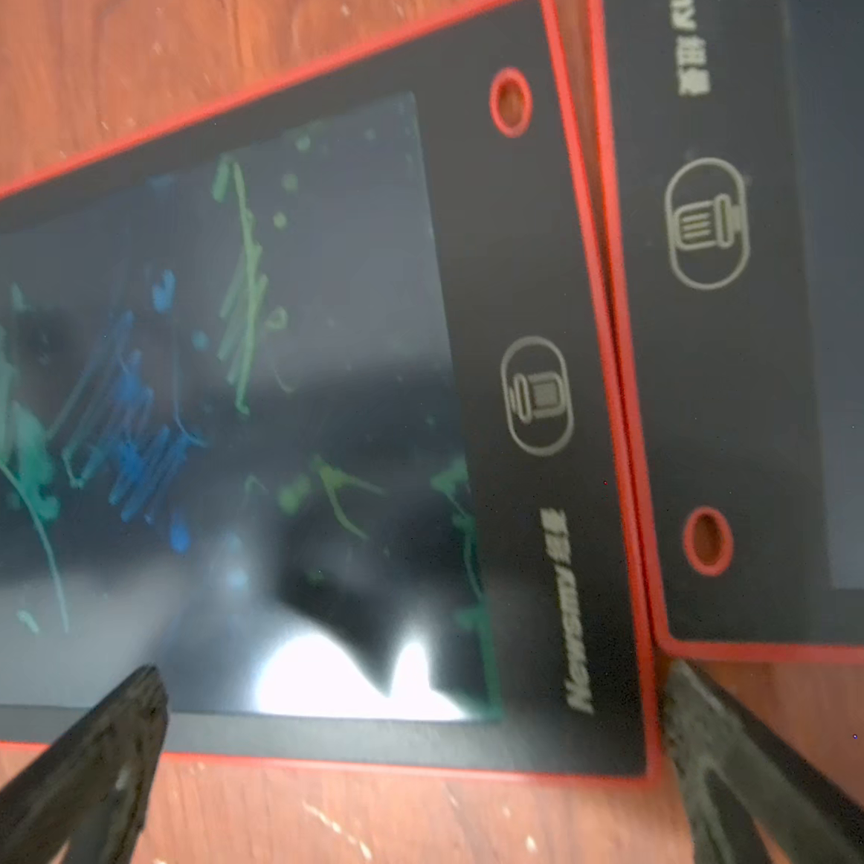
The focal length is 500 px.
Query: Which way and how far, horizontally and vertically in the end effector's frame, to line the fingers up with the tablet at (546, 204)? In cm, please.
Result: It's 2.2 cm right and 7.9 cm up.
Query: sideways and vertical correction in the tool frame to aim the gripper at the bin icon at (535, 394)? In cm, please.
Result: You'd move 2.1 cm right and 4.8 cm up.
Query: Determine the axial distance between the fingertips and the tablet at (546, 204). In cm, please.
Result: Approximately 3.7 cm.
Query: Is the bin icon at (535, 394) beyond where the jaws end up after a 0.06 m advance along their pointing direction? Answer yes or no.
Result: No
